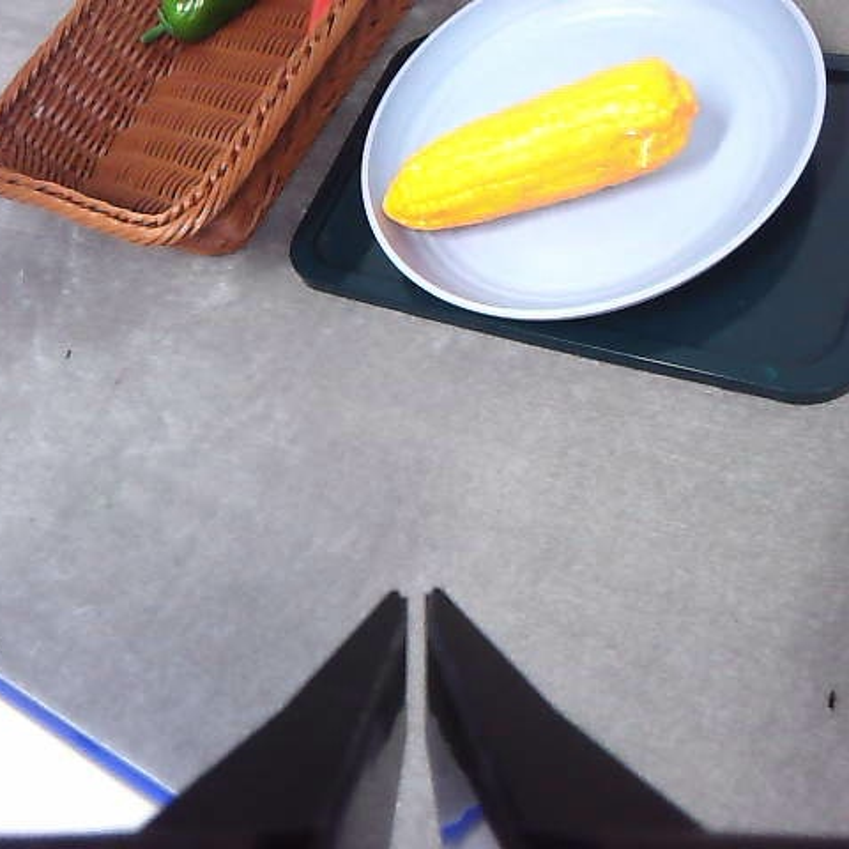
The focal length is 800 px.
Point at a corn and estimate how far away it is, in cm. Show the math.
Position in the image: (543, 144)
Edge pixels: (386, 213), (693, 95)
Size in the image = √((693 − 386)² + (213 − 95)²) = 329 px
True size ≈ 13.6 cm
Distance from the camera = focal length × true size ÷ size in the image = 800 × 13.6 ÷ 329 = 33.1 cm
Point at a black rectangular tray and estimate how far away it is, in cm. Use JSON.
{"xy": [821, 264], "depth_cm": 30.9}
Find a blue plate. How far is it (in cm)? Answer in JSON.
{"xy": [752, 107], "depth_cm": 33.5}
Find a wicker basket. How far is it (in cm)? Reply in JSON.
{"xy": [99, 133], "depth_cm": 51.2}
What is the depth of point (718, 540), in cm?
28.4
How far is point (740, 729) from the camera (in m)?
0.26
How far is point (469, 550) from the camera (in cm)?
31.6
